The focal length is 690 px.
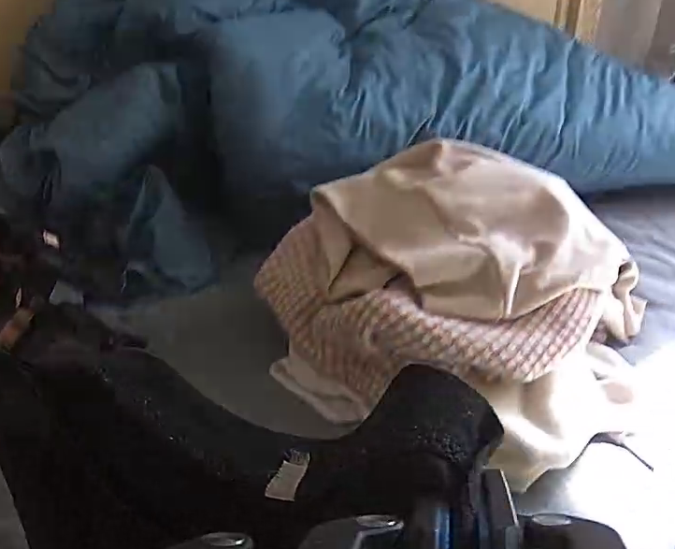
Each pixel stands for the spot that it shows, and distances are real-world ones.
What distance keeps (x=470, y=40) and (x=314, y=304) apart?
61.5cm

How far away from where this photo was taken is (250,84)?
3.126 feet

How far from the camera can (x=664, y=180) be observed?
121.9cm

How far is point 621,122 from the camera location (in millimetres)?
1177

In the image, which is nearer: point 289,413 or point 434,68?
point 289,413

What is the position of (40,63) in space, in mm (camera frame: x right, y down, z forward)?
(-484, -338, 1024)

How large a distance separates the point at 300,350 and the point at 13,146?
58.4cm

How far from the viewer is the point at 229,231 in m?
1.026

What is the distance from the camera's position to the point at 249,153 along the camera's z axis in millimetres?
949

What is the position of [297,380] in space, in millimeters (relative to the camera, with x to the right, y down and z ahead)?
(-46, 118, 791)

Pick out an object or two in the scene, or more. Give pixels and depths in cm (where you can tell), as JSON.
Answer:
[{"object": "blue duvet", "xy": [305, 65], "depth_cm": 99.9}, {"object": "garment", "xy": [183, 439]}]

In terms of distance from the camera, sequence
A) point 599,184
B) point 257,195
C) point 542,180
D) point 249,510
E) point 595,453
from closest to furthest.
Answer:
point 249,510, point 595,453, point 542,180, point 257,195, point 599,184

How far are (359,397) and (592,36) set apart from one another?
1445 mm

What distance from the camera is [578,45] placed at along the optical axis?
1.342 m

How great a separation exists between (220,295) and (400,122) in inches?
14.10

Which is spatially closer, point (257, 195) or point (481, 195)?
point (481, 195)

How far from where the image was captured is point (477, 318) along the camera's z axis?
2.315 ft

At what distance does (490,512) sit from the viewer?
0.104 meters
